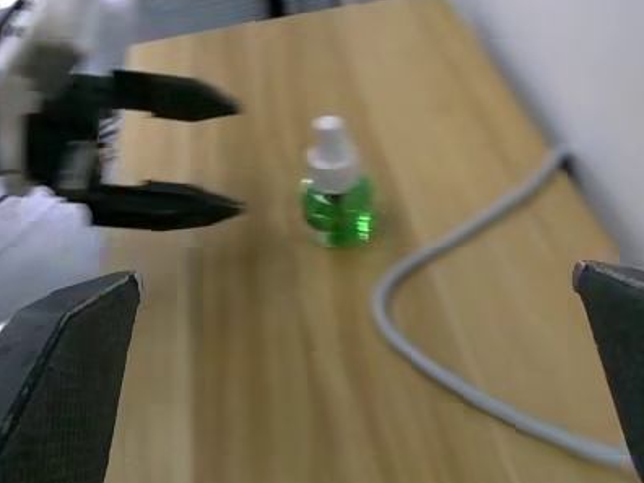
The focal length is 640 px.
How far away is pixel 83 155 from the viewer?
0.31m

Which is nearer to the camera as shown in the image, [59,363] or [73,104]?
[59,363]

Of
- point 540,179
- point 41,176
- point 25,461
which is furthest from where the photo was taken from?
point 540,179

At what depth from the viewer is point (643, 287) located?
0.09 m

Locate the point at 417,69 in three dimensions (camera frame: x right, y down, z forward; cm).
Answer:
(7.0, -12.8, 47.1)

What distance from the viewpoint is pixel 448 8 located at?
529mm

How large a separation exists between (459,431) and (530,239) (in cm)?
12.1

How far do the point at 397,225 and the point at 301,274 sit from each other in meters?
0.06

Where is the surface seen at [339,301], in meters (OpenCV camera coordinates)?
(0.008, 0.031, 0.334)

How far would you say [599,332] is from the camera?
0.10 metres

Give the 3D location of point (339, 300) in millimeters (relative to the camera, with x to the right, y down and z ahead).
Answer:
(8, 31, 334)

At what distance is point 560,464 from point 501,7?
0.33 metres

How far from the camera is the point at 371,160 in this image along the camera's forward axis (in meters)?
0.41

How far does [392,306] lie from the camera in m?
0.33

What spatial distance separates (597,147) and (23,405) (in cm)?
36.5

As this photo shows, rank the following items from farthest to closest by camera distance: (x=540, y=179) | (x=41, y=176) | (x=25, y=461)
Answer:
(x=540, y=179), (x=41, y=176), (x=25, y=461)

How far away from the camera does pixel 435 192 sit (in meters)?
0.38

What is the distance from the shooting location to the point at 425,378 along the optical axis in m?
0.30

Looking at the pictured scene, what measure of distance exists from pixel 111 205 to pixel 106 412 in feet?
0.83

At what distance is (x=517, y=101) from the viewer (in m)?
0.46

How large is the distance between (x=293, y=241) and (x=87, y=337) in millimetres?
284

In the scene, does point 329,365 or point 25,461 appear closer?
point 25,461

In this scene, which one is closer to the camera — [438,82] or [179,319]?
[179,319]
